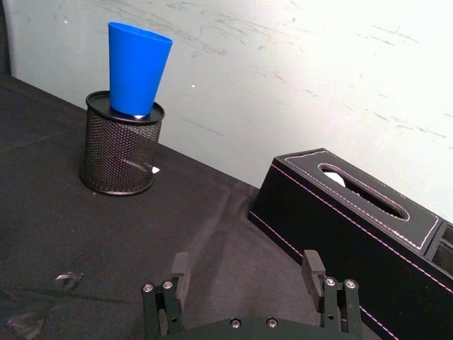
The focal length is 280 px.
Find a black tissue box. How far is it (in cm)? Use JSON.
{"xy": [373, 237], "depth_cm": 26.2}
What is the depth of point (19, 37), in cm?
80.7
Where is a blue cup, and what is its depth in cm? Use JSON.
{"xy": [139, 52], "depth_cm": 25.8}
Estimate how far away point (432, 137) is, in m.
0.545
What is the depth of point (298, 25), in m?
0.556
